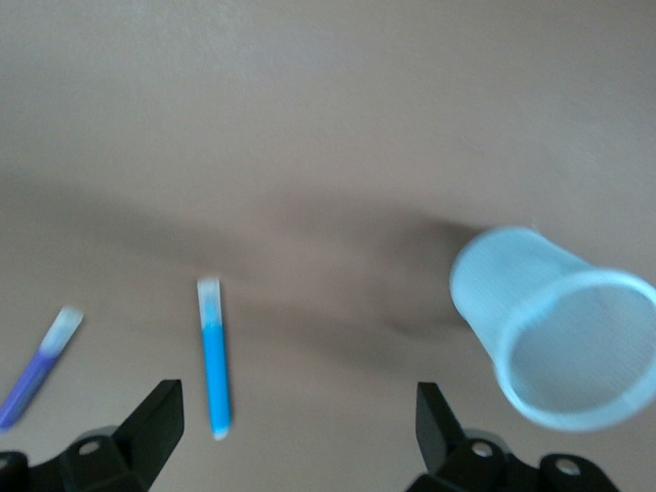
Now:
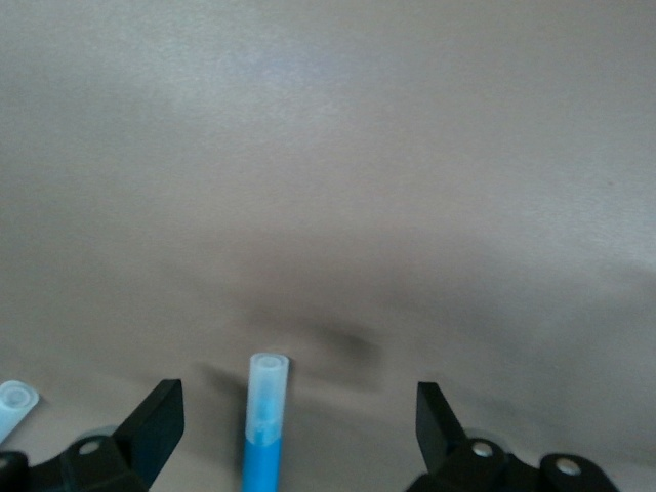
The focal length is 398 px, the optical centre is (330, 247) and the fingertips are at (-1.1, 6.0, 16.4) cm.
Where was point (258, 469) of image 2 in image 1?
[211, 342]
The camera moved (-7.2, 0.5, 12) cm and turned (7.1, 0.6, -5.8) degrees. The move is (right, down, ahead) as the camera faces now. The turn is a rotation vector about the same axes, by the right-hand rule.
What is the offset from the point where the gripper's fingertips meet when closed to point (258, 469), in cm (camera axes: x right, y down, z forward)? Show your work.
Same point in image 1: (211, 342)
Lens distortion: small
With the camera's turn undone = (211, 342) rotated by (-7.1, -0.6, 5.8) degrees = (190, 383)
Parallax in y = 383 − 469 = -86 px
Pixels from centre = 383 − 247 = 136 px
Depth = (focal length × move down − pixels from centre × move ahead) ÷ parallax = (398 × 0.5 − 136 × 12) ÷ (-86) = (199 − 1632) ÷ (-86) = -1433 ÷ (-86) = 16.7 cm
Right of the camera = (x − centre x) × depth ÷ focal length = (258 − 330) × 16.7 ÷ 398 = -3.0 cm
Down from the camera = (y − centre y) × depth ÷ focal length = (469 − 247) × 16.7 ÷ 398 = 9.3 cm
Offset = (right, down, depth) − fingertips = (-3.0, 9.3, 16.7) − (-1.1, 6.0, 16.4) = (-1.9, 3.3, 0.3) cm
Between the fingers? no
